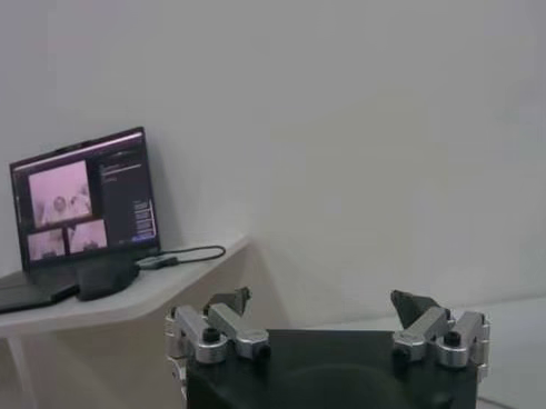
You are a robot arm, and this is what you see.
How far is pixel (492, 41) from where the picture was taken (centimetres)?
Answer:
56.5cm
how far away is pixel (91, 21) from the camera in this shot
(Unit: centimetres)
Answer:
79.8cm
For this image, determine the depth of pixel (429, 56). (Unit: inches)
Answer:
23.6in
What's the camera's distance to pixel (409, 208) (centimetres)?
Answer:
64.0cm
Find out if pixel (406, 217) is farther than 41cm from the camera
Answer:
yes
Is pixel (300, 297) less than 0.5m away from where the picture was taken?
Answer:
no
